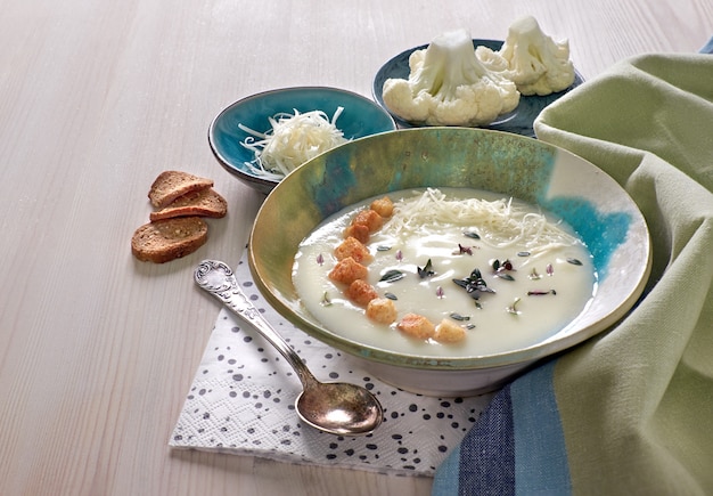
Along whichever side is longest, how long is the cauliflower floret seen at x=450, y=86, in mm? 100
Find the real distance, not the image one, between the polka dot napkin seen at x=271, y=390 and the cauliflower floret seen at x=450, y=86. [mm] 308
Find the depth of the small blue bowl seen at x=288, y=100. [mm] 978
